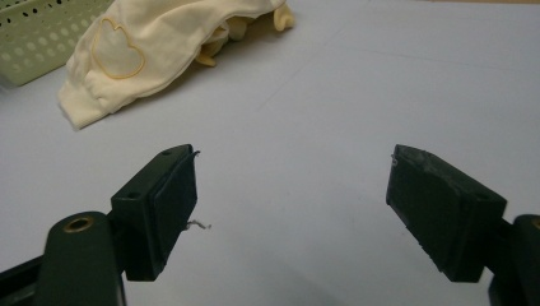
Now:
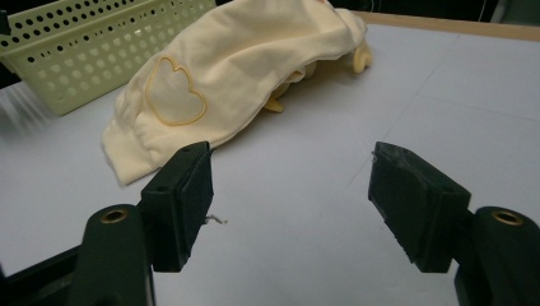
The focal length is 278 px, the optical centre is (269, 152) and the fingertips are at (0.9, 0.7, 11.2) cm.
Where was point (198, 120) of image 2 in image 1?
[139, 72]
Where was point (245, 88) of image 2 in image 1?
[176, 42]
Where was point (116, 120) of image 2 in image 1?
[69, 80]
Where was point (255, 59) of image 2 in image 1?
[182, 17]
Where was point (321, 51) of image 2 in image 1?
[238, 8]
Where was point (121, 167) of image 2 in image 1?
[75, 116]
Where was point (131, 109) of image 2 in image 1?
[81, 67]
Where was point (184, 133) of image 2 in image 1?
[128, 83]
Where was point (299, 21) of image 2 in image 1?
out of view
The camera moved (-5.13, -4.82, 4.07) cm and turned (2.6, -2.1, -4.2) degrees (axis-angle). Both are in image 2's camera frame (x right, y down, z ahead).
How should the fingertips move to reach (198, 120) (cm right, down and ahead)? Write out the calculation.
Same point in image 1: (139, 72)
Lens distortion: small
Without the rotation = (139, 72) rotated by (-2.6, 2.1, 4.2) degrees = (158, 78)
Shift in y = 78 − 120 = -42 px
Pixels from centre = 78 − 152 = -74 px
Depth = (focal length × move down − pixels from centre × move ahead) / shift = (278 × (-4.82) − (-74) × 4.07) / (-42) = (-1339.96 − (-301.18)) / (-42) = -1038.78 / (-42) = 24.7 cm
Right of the camera = (x − centre x) × depth / focal length = (198 − 269) × 24.7 / 278 = -6.3 cm
Down from the camera = (y − centre y) × depth / focal length = (120 − 152) × 24.7 / 278 = -2.8 cm
From the fingertips = (right, down, depth) − fingertips = (-6.3, -2.8, 24.7) − (0.9, 0.7, 11.2) = (-7.2, -3.5, 13.5) cm
Would closing now pinch that exact spot? no
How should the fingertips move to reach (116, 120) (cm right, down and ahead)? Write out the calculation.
Same point in image 1: (69, 80)
Lens distortion: small
Without the rotation = (69, 80) rotated by (-2.6, 2.1, 4.2) degrees = (91, 81)
Shift in y = 81 − 120 = -39 px
Pixels from centre = 81 − 152 = -71 px
Depth = (focal length × move down − pixels from centre × move ahead) / shift = (278 × (-4.82) − (-71) × 4.07) / (-39) = (-1339.96 − (-288.97)) / (-39) = -1050.99 / (-39) = 26.9 cm
Right of the camera = (x − centre x) × depth / focal length = (116 − 269) × 26.9 / 278 = -14.8 cm
Down from the camera = (y − centre y) × depth / focal length = (120 − 152) × 26.9 / 278 = -3.1 cm
From the fingertips = (right, down, depth) − fingertips = (-14.8, -3.1, 26.9) − (0.9, 0.7, 11.2) = (-15.7, -3.8, 15.7) cm
Would closing now pinch that exact spot? no
